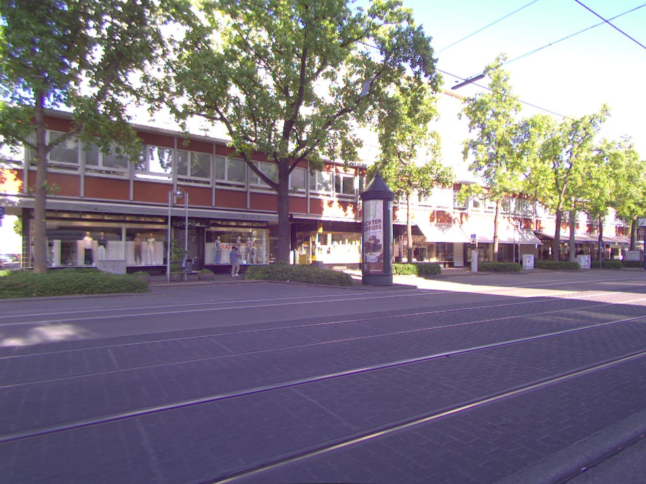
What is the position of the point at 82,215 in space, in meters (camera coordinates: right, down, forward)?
(-13.06, -1.39, 21.81)

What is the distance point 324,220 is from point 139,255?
1343cm

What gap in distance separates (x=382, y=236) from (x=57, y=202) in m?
16.1

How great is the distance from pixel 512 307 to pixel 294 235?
24.2 metres

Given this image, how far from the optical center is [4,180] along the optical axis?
730 inches

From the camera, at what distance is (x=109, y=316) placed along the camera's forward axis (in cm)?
933

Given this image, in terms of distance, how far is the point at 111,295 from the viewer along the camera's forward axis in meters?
13.6

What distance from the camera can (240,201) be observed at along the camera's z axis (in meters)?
25.2

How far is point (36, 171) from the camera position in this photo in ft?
63.2

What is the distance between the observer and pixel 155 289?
49.4 ft

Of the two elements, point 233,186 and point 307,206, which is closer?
point 233,186

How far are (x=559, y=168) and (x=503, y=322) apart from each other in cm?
3749

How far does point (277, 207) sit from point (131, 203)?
28.8 ft

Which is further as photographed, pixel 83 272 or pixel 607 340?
pixel 83 272

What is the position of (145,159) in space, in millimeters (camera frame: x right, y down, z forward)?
(-9813, -4366, 22149)

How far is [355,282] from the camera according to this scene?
19090mm

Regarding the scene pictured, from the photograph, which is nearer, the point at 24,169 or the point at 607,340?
the point at 607,340

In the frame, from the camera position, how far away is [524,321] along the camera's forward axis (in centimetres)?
815

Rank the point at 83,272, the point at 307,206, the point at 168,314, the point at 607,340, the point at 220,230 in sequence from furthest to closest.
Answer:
the point at 220,230
the point at 307,206
the point at 83,272
the point at 168,314
the point at 607,340

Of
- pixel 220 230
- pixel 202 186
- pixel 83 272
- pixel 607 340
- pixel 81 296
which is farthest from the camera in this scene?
pixel 220 230

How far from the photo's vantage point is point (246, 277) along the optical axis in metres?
19.6

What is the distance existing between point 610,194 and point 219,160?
122 feet

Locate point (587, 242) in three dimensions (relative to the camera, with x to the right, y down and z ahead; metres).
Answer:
(37.10, 0.07, 55.24)
